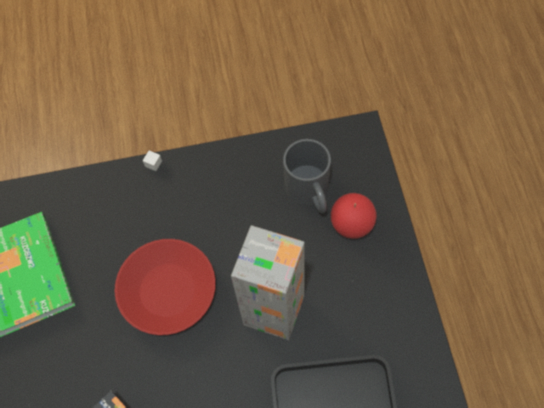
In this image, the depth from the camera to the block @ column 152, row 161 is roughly 116.3 centimeters.
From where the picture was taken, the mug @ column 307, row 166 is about 116.7 centimeters away.
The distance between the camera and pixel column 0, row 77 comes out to 233.9 centimeters.
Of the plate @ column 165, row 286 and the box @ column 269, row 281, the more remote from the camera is the plate.
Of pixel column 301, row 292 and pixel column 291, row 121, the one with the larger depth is pixel column 291, row 121.
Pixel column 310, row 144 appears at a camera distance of 110.5 centimeters.
